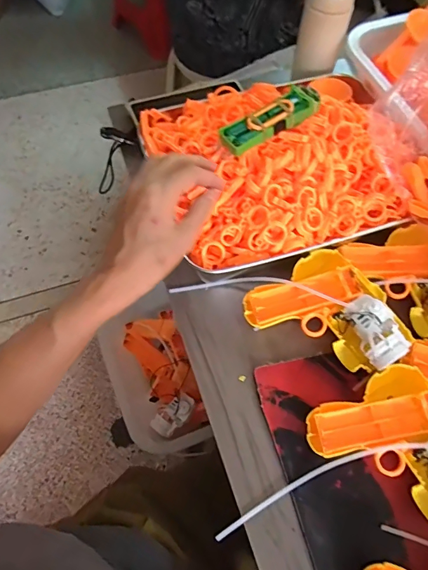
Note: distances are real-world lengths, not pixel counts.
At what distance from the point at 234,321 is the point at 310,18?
389 millimetres

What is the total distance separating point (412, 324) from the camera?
416mm

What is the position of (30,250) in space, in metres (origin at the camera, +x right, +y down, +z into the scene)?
(-0.578, -0.109, 1.264)

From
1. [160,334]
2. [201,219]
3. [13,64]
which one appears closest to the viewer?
[201,219]

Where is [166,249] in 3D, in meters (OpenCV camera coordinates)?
(-0.038, -0.029, 0.325)

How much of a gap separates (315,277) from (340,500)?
0.21 m

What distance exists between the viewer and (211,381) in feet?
1.31

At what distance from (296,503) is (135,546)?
0.16m

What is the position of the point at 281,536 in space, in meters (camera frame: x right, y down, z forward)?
(0.057, 0.212, 0.339)

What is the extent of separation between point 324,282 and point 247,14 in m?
0.71

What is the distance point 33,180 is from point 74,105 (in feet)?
1.12

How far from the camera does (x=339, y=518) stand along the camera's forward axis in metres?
0.34

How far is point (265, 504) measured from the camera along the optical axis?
34.8 centimetres

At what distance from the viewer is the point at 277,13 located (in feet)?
2.90

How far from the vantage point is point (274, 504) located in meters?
0.35

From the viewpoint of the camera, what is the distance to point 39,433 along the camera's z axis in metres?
1.01

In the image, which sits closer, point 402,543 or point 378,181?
point 402,543

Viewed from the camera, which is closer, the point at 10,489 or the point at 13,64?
the point at 10,489

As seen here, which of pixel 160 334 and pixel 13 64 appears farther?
pixel 13 64

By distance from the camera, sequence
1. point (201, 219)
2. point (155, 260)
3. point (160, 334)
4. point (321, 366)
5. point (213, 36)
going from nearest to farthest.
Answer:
1. point (155, 260)
2. point (201, 219)
3. point (321, 366)
4. point (160, 334)
5. point (213, 36)

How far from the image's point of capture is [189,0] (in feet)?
2.78

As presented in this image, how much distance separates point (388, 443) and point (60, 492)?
2.880 ft

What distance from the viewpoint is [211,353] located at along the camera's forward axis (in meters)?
0.41
